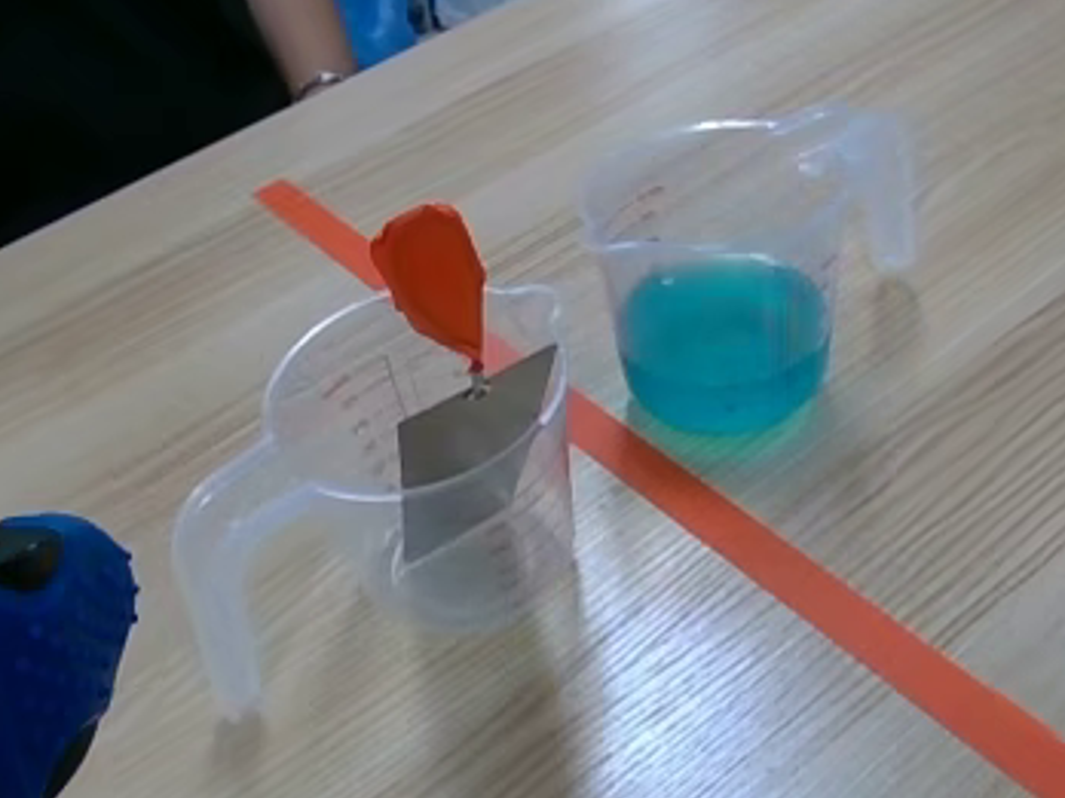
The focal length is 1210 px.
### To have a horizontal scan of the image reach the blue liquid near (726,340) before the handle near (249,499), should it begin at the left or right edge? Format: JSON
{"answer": "right"}

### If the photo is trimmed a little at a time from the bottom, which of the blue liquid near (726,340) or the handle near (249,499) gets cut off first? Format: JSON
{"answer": "the handle"}

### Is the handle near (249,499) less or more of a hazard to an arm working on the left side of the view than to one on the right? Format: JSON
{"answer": "more"}

